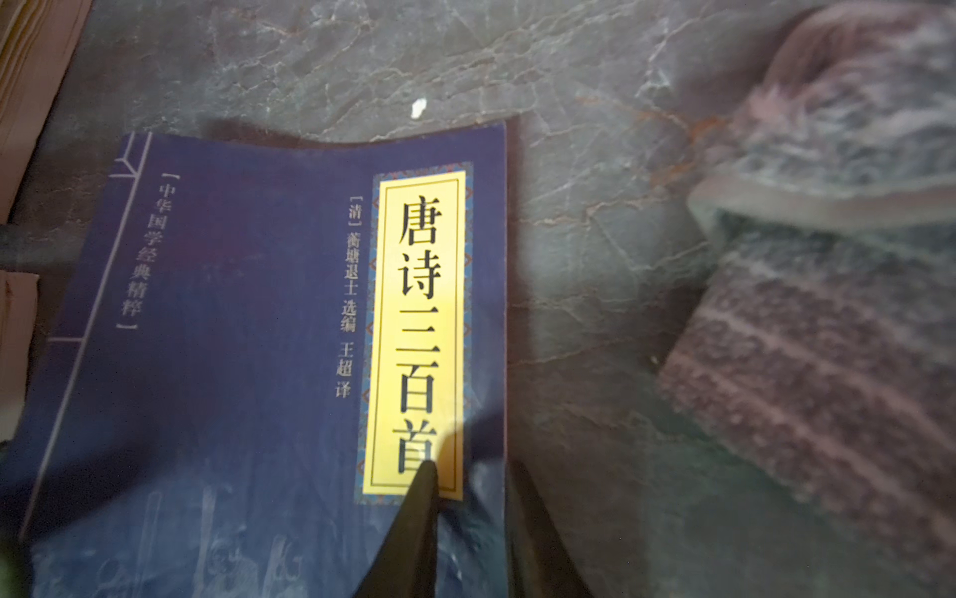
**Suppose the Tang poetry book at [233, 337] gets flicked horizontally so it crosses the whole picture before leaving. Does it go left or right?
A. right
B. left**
A

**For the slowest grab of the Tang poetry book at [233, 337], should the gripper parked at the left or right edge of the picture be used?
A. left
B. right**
B

